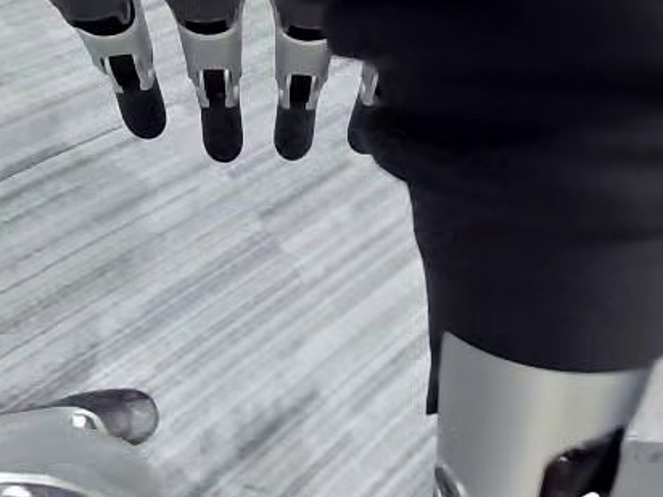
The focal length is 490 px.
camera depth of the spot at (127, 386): 0.546 m.
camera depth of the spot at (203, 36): 0.133 m.
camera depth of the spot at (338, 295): 0.661 m.
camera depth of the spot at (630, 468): 0.695 m.
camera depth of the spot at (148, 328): 0.568 m.
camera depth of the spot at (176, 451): 0.547 m.
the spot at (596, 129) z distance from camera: 0.046 m.
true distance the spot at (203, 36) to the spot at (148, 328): 0.494 m.
